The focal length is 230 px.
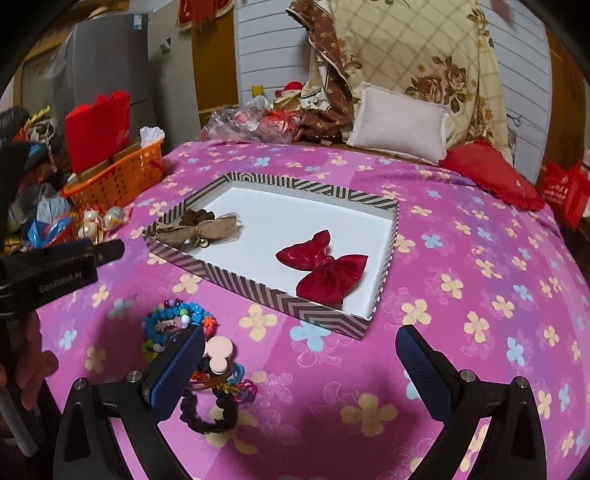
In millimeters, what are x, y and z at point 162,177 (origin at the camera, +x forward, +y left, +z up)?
(552, 396, 249)

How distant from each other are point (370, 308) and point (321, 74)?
3.242 feet

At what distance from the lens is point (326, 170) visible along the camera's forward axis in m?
0.50

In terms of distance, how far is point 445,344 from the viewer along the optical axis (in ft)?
0.60

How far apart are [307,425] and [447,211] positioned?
43.6 centimetres

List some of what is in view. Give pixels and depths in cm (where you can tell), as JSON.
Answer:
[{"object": "red velvet bow", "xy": [325, 270], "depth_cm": 23.8}, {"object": "pale pink mouse-shaped hair clip", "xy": [218, 351], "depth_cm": 17.6}, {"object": "multicoloured beaded bracelet", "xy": [173, 319]}, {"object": "black braided hair band", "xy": [207, 417]}, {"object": "shallow striped cardboard box lid", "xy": [258, 292], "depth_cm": 21.5}, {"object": "pink flowered bedspread", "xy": [461, 259], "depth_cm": 27.4}]

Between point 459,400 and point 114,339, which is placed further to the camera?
point 114,339

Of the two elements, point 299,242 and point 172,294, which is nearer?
point 172,294

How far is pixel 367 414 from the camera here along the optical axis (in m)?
0.15

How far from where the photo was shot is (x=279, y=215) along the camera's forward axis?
353mm

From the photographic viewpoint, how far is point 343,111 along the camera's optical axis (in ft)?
2.56

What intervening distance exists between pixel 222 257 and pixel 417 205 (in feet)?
1.18

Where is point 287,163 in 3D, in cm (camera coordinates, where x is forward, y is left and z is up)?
(55.2, 2.6, 25.8)

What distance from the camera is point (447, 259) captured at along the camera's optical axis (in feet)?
0.90

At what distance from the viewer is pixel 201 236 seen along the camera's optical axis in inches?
11.62

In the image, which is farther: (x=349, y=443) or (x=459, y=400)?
(x=349, y=443)

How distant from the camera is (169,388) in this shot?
66 mm

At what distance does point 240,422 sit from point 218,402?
0.03 metres
